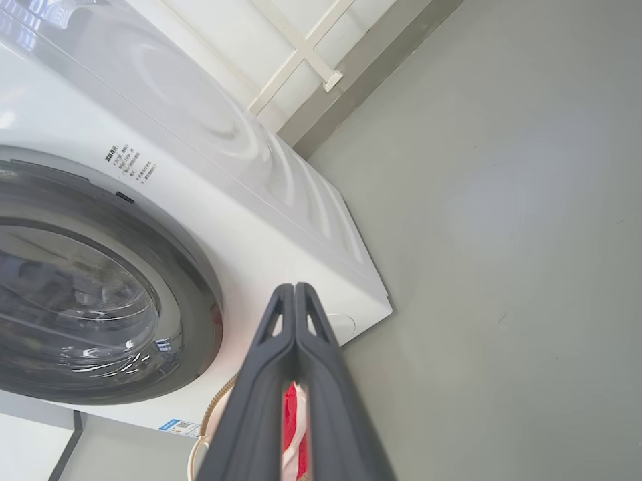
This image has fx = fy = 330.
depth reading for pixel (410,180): 69cm
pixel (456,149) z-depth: 64cm
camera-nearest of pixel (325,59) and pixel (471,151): pixel (471,151)
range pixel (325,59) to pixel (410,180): 59cm
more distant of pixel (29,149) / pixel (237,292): pixel (237,292)
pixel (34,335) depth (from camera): 44cm
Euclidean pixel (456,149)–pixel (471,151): 3cm
